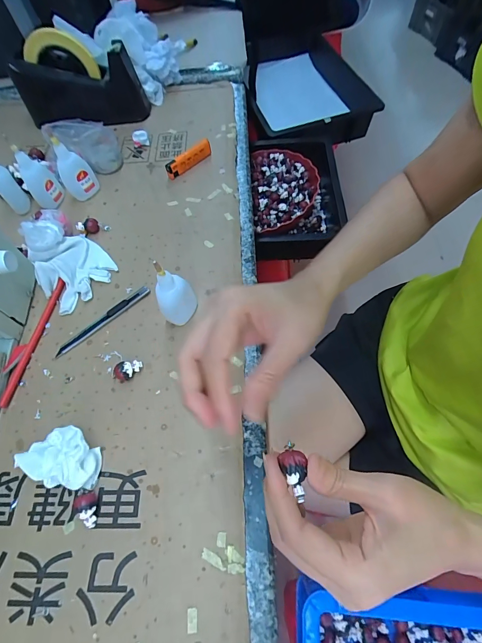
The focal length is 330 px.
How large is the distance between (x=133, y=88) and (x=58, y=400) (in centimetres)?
56.4

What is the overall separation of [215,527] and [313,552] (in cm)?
15.3

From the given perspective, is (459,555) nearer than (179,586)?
Yes

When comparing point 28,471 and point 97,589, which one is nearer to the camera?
point 97,589

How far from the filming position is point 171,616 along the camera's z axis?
274 mm

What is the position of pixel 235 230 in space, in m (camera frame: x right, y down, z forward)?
(-0.008, -0.128, 0.464)

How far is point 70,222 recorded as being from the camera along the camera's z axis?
47.3 cm

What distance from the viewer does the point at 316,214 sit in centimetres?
77.3

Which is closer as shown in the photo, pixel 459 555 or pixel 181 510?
pixel 459 555

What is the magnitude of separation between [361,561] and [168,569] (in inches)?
7.64

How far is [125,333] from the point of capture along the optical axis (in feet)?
1.31

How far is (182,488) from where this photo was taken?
314mm

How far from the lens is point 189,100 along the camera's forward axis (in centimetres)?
61.5

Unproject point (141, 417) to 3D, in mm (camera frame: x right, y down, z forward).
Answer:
(-105, 101, 349)

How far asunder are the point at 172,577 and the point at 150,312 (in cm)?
26.6

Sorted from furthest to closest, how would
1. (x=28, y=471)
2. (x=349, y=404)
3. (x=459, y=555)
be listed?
(x=349, y=404) → (x=28, y=471) → (x=459, y=555)

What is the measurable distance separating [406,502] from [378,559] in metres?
0.03

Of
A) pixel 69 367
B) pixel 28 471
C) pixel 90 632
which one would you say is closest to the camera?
pixel 90 632

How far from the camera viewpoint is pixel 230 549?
29.3 cm

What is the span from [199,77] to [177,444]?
684 mm

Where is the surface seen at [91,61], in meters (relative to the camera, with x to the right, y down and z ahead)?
(-0.254, -0.442, 0.563)

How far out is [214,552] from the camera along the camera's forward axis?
0.29 metres

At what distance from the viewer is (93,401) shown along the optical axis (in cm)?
36.3
